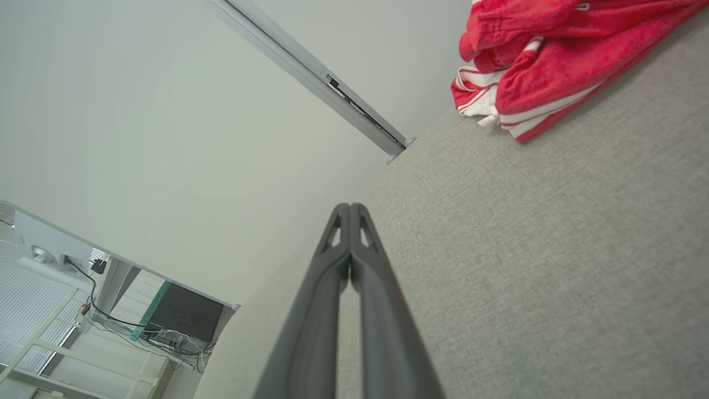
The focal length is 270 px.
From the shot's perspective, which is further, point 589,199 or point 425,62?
point 425,62

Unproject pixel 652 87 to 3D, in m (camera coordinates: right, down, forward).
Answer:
(0.201, -0.071, 0.170)

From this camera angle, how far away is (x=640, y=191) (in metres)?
0.147

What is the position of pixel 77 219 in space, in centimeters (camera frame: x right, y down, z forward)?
(-96.2, 8.6, 90.6)

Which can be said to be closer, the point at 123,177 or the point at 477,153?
the point at 477,153

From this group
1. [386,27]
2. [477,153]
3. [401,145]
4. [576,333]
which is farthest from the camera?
[401,145]

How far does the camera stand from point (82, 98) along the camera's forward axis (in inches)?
26.04

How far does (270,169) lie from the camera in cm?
77.4

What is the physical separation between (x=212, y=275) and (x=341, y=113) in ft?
2.775

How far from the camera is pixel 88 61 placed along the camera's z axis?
0.611 meters

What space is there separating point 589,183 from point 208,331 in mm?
2584

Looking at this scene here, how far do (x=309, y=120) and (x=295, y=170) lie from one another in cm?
15.6

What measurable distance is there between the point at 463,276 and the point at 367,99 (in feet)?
1.773

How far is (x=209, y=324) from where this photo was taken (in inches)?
85.03

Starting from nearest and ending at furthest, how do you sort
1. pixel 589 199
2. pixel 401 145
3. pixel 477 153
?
1. pixel 589 199
2. pixel 477 153
3. pixel 401 145

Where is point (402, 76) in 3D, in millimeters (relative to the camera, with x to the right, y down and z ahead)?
(115, -272, 621)

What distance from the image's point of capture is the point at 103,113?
685 mm

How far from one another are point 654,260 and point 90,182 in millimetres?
1188

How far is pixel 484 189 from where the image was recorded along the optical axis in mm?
234

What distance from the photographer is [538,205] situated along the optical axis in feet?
0.620

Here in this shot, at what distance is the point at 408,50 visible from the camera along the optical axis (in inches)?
23.11

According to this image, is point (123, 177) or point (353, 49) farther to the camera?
point (123, 177)

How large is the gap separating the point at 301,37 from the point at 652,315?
2.153 ft
